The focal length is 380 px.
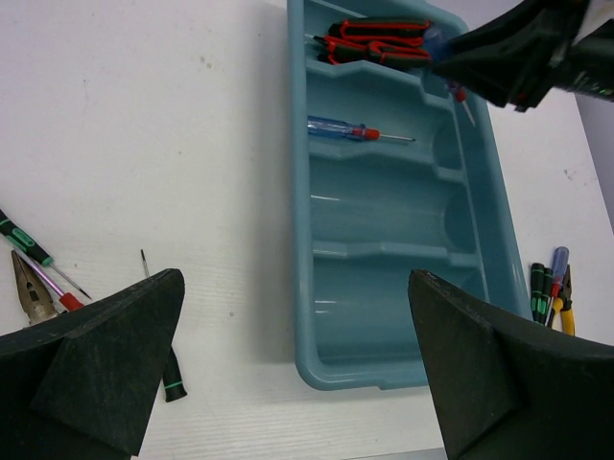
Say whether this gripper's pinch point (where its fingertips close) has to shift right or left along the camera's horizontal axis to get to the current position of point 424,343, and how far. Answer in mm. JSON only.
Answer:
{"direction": "right", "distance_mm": 46}

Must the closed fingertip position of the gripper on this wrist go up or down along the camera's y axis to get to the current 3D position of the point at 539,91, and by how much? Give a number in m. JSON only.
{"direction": "up", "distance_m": 0.134}

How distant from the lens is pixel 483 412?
87 mm

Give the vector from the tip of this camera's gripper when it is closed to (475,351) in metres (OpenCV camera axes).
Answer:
(0.046, 0.012, -0.059)

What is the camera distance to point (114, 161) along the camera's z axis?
0.385m

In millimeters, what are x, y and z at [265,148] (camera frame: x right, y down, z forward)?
(-54, -107, 461)

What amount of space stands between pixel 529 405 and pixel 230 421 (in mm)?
344

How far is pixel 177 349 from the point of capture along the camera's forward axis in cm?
35.6

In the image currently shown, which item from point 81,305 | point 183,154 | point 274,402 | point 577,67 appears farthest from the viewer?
point 183,154

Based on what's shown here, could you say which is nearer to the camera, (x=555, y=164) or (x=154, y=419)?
(x=154, y=419)

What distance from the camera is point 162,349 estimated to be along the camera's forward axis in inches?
5.07

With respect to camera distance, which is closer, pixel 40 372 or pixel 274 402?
pixel 40 372

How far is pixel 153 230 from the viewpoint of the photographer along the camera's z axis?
0.380 metres

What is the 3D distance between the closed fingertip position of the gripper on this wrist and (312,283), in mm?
190

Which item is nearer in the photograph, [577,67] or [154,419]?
[577,67]

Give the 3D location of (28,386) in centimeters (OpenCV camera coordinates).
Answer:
(-5.2, 2.8, 6.8)

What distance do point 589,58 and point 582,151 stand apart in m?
0.618

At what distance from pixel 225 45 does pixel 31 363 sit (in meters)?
0.499

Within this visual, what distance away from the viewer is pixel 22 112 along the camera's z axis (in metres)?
0.364

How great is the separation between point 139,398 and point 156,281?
3.7cm

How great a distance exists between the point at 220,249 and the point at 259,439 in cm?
19.4

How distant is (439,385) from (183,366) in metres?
0.298

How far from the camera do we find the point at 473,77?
336mm

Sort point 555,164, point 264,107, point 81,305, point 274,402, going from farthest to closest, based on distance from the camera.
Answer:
point 555,164 → point 264,107 → point 274,402 → point 81,305

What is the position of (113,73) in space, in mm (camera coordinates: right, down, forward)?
(-218, -180, 412)

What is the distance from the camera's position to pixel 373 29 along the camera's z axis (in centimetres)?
52.7

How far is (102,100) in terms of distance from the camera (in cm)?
39.8
